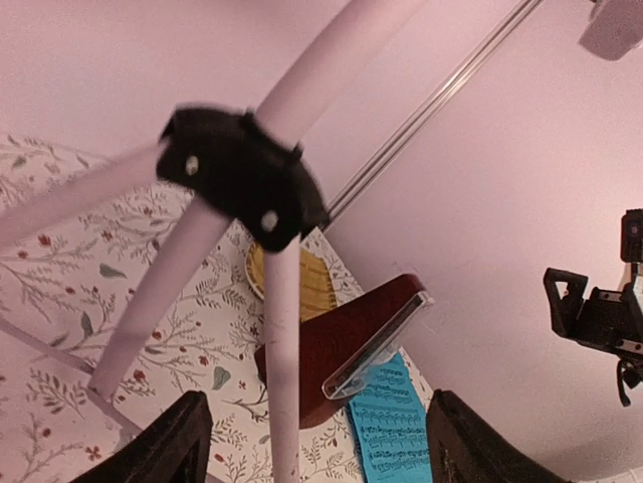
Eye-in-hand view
* **line length the spot at (x=568, y=213) to the spot at (x=79, y=146) (inches):** 33.7
* **closer: the spot at (x=72, y=99) or the spot at (x=79, y=146):** spot at (x=72, y=99)
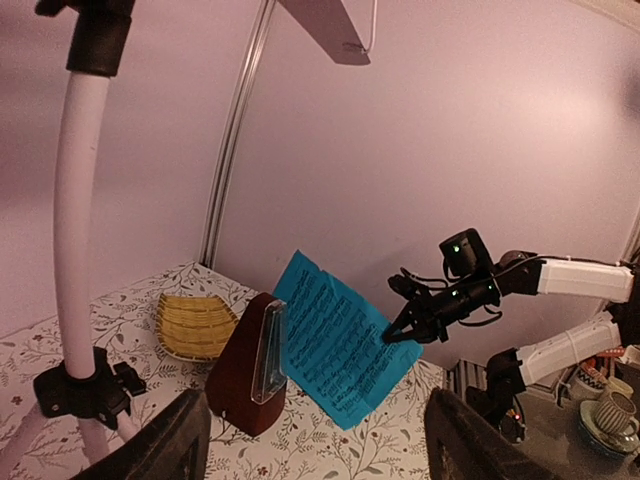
* **line length the spot at (x=39, y=293) to the spot at (x=578, y=149) (inches):** 43.5
* **closer: the spot at (x=488, y=78) or the spot at (x=322, y=115):** spot at (x=488, y=78)
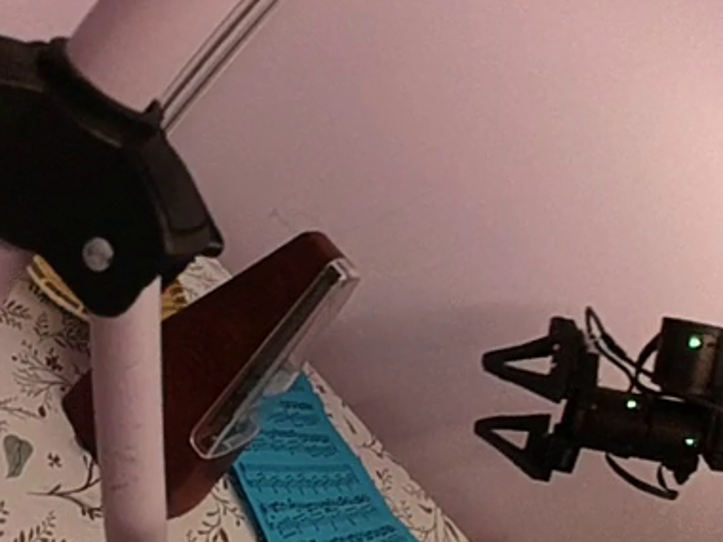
* **line length the spot at (x=314, y=164) to the spot at (x=636, y=128) (inches):** 15.5
